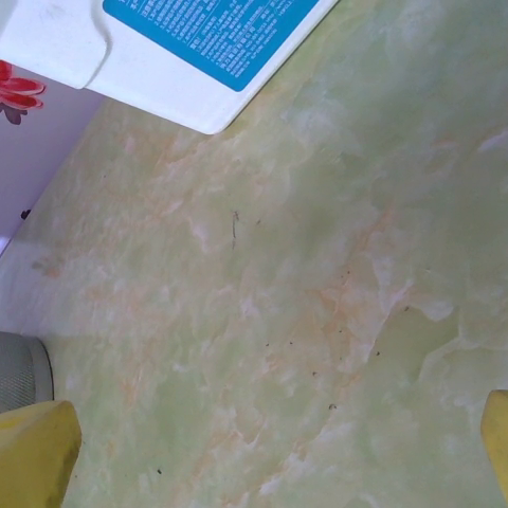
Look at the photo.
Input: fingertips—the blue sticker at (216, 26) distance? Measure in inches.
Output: 8.8 inches
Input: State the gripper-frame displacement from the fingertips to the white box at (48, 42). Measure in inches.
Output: 4.6 inches to the left; 3.3 inches up; 6.6 inches forward
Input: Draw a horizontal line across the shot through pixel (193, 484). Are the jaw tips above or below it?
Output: above
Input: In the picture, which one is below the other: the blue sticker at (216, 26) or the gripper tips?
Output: the gripper tips
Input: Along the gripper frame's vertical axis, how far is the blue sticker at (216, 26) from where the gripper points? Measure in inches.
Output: 3.6 inches up
